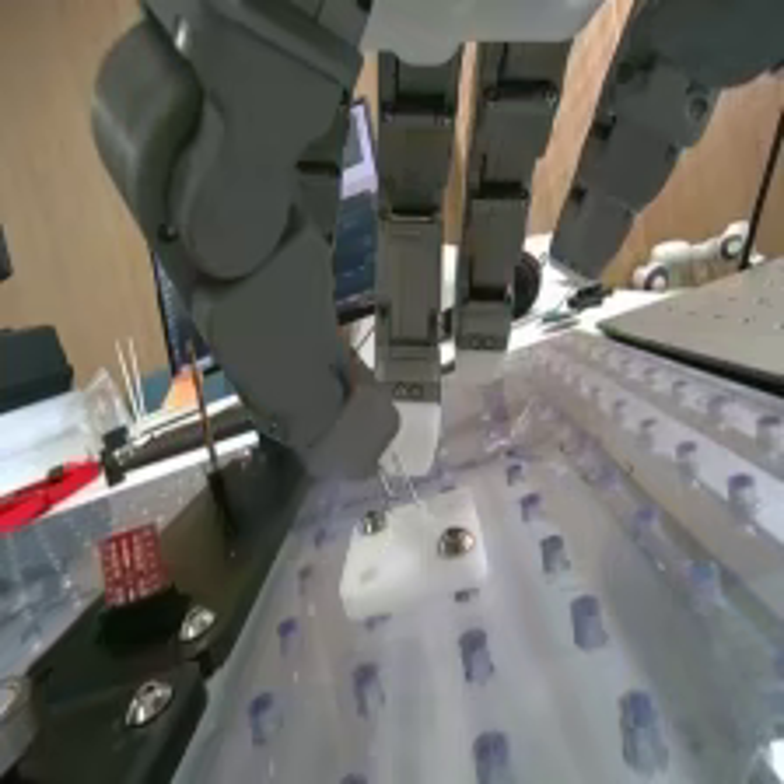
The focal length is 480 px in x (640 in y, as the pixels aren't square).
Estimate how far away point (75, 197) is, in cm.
272.7
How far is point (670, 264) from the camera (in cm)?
220.6
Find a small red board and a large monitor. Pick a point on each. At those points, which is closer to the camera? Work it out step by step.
Small red board: at (131, 561), depth ≈ 14.9 cm
Large monitor: at (355, 232), depth ≈ 96.4 cm
Compare the depths: 14.9 < 96.4
Closer to the camera: small red board
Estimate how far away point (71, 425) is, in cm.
123.9
